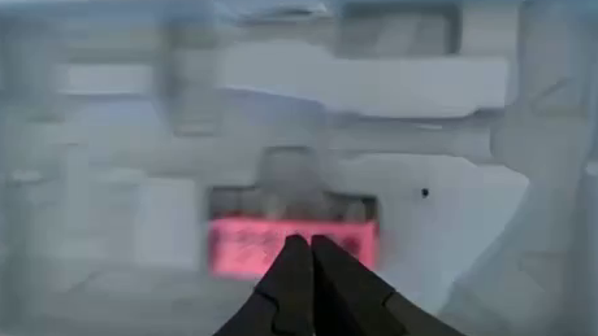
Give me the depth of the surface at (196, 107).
~12.7 centimetres

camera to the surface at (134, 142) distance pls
~13.0 centimetres

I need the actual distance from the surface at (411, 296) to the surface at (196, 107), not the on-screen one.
~8.6 centimetres

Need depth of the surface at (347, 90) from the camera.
~12.1 centimetres

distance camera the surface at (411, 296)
~12.5 centimetres

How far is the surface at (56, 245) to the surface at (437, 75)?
~13.2 centimetres

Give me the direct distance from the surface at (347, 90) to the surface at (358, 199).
~3.1 centimetres

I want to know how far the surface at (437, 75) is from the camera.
~12.0 centimetres

